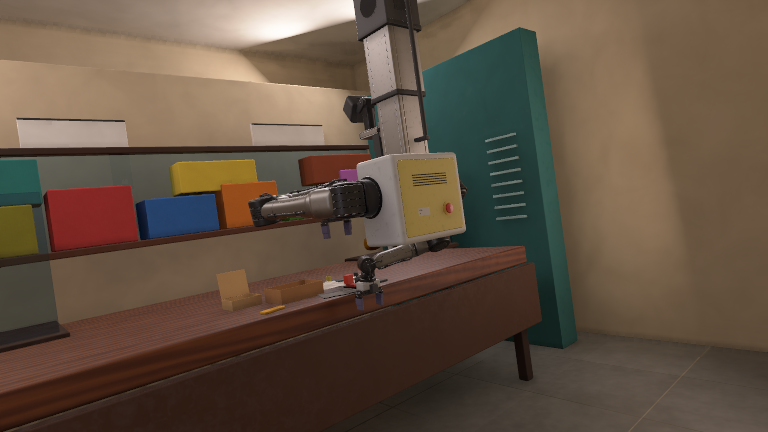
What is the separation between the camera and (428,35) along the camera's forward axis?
458.5cm

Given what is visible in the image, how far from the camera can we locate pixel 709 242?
298.6 cm

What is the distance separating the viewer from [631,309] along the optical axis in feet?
11.16

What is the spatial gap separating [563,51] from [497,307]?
2.19 meters

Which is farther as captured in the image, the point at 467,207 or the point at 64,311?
the point at 467,207

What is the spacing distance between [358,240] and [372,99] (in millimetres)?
3239

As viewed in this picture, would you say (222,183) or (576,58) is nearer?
(222,183)

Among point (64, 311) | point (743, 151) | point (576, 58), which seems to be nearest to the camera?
point (743, 151)

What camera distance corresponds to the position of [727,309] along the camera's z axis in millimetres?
2953

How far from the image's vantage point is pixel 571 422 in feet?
7.59

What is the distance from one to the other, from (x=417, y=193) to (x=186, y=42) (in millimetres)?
3765

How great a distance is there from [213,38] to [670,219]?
407.4cm

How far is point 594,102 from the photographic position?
343.8 centimetres

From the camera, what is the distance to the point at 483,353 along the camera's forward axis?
3.52 metres

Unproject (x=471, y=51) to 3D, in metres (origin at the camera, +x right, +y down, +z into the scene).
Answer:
(0.707, -1.329, 3.681)

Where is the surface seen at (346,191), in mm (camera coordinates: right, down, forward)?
(-109, -71, 1323)

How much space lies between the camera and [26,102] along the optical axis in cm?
298.8

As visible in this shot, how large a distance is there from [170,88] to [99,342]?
2457mm

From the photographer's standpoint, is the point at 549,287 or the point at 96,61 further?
the point at 96,61

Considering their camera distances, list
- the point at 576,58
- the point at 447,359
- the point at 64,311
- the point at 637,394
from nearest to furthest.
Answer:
1. the point at 447,359
2. the point at 637,394
3. the point at 64,311
4. the point at 576,58

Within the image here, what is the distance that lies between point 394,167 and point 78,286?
110.40 inches

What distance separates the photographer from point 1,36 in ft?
11.05

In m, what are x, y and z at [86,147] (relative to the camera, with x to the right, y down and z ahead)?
(-1.724, -0.397, 2.640)
